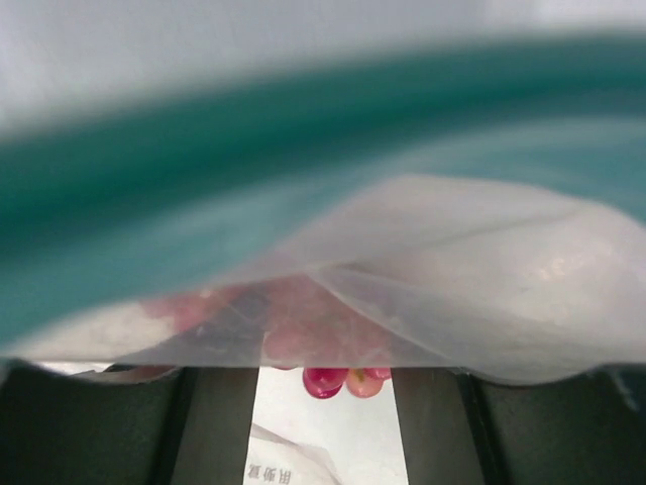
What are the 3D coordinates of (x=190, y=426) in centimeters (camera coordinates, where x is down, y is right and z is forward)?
(3.3, -2.4, 7.0)

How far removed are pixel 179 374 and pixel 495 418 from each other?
0.172 feet

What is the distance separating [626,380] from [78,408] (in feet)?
0.18

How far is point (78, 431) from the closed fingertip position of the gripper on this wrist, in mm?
108

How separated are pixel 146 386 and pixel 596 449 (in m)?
0.06

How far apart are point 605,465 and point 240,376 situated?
0.291 feet

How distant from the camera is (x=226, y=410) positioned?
9.4 centimetres

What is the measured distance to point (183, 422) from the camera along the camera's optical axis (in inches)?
2.63

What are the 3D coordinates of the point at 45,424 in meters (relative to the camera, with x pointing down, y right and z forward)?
(0.019, -0.029, 0.040)

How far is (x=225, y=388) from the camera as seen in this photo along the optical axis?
9.3 cm

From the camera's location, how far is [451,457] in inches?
2.91

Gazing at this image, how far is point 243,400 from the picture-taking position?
111 millimetres

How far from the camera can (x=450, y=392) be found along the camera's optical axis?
0.232 ft

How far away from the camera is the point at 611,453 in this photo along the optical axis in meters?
0.04

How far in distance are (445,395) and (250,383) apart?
0.222 ft

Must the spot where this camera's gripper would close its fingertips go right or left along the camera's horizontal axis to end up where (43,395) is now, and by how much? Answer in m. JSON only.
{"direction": "left", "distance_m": 0.027}

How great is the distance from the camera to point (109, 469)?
2.01 inches

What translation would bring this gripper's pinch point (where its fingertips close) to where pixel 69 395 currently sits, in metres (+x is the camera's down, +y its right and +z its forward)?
(0.000, -0.027, -0.107)

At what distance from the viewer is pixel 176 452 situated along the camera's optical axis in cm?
6.8

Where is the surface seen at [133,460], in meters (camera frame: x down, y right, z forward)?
(0.032, -0.028, 0.057)
